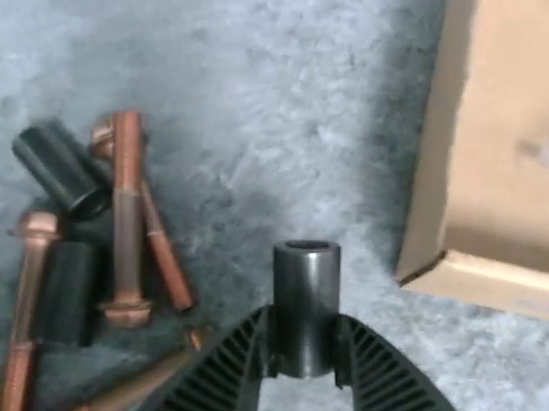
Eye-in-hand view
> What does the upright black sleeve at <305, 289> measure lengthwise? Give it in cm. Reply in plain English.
The estimate for the length of the upright black sleeve at <305, 289> is 4 centimetres.
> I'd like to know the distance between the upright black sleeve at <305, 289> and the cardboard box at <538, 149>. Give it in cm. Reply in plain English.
Between the upright black sleeve at <305, 289> and the cardboard box at <538, 149>, the distance is 12 centimetres.
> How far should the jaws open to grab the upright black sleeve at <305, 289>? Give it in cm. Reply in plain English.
Measured across, the upright black sleeve at <305, 289> comes to 2 centimetres.
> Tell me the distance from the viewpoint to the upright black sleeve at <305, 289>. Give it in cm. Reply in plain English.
The camera is separated from the upright black sleeve at <305, 289> by 12 centimetres.
